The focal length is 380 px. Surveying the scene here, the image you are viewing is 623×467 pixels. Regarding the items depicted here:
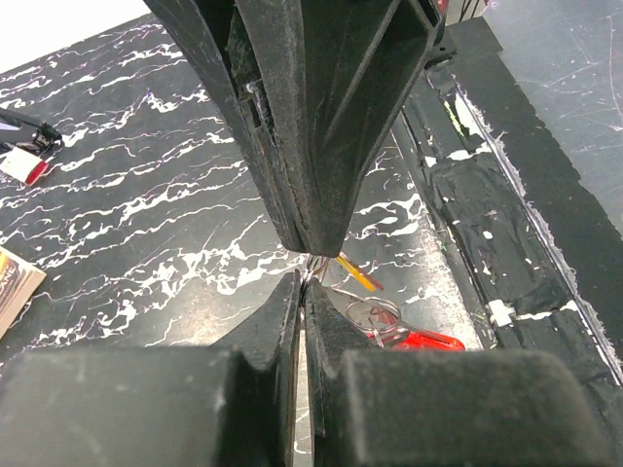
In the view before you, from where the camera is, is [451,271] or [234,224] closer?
[451,271]

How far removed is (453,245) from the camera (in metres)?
0.34

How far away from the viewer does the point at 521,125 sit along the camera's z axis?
0.37 m

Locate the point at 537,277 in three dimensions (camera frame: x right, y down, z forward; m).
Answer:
(0.194, 0.035, 0.314)

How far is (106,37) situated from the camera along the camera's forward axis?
0.64 meters

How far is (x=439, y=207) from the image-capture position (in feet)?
1.19

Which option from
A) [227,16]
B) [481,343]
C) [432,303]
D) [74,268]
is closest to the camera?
[227,16]

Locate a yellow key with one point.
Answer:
(356, 274)

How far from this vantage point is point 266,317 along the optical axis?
100mm

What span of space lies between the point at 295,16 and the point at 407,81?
0.05 metres

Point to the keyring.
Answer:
[375, 313]

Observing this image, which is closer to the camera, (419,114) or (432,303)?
(432,303)

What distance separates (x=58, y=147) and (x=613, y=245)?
0.66 m

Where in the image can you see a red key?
(423, 340)

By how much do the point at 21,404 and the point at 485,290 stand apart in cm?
34.1

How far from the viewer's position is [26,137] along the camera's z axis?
0.53 meters

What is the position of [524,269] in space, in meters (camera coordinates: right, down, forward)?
(0.185, 0.028, 0.320)

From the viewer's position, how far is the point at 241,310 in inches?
14.29

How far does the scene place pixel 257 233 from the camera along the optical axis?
39.6cm

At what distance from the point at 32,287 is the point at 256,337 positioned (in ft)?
1.51
